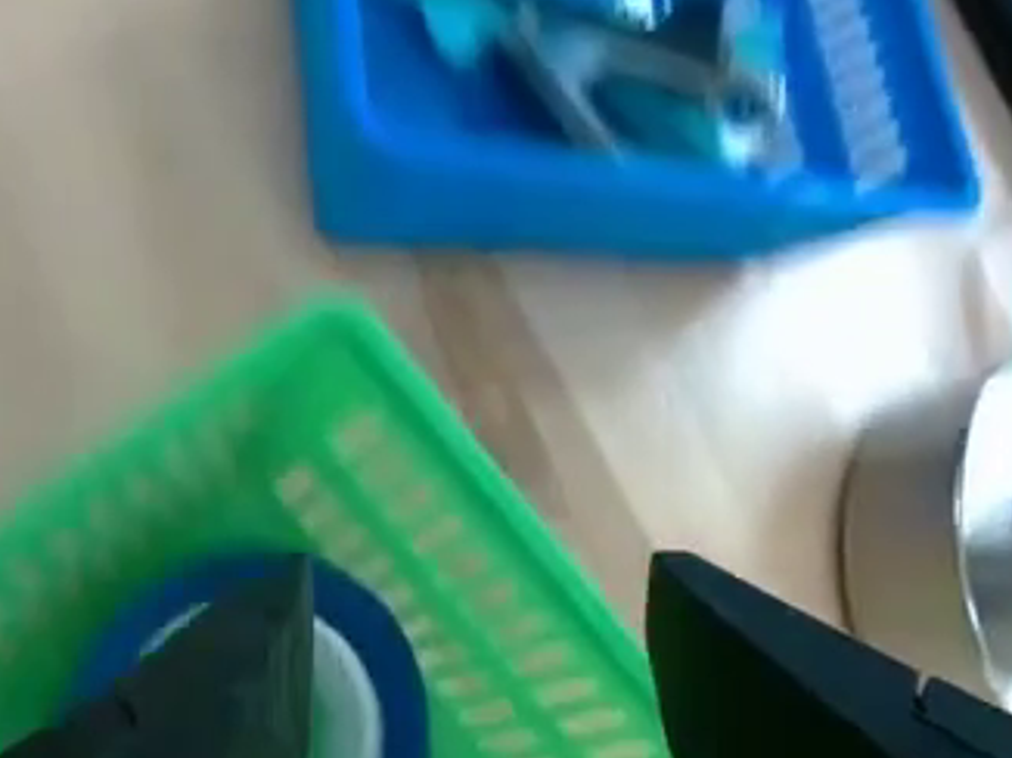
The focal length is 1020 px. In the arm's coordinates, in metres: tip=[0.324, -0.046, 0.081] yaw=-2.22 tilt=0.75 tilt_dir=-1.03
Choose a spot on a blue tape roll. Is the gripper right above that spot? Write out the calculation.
Blue tape roll: at (355, 722)
Spot straight below the gripper: (337, 669)
Error right in the image ≈ 0.004 m
Error up in the image ≈ -0.008 m
Image right, in the arm's axes = (cos(yaw), sin(yaw)) = (cos(-2.22), sin(-2.22)) = (-0.605, -0.797)
Image up, in the arm's axes = (-sin(yaw), cos(yaw)) = (0.797, -0.605)
Move = error right × image right + error up × image up = 0.004 × (-0.605, -0.797) + (-0.008) × (0.797, -0.605) = (-0.009, 0.002) m
Goal = tip + move = (0.324, -0.046) + (-0.009, 0.002) = (0.315, -0.044) m
Distance to move = √((-0.009)² + 0.002²) = 0.009 m
Lined up (within 0.02 m)? 0.009 < 0.02, so yes
